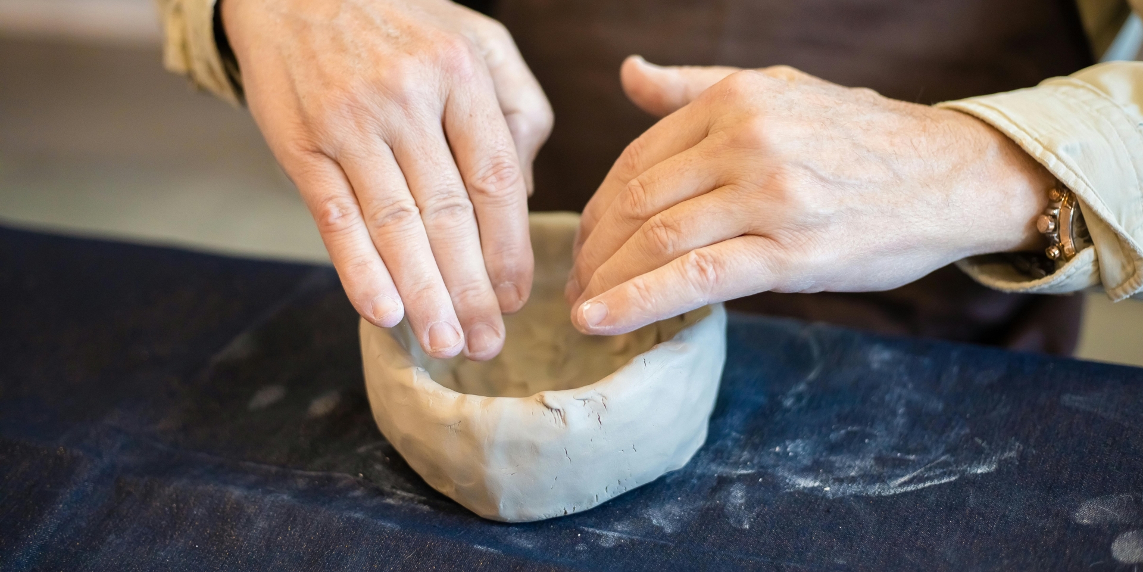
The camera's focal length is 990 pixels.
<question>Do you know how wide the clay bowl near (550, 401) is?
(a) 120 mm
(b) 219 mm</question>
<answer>(a) 120 mm</answer>
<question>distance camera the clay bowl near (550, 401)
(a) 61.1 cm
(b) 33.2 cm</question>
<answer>(b) 33.2 cm</answer>
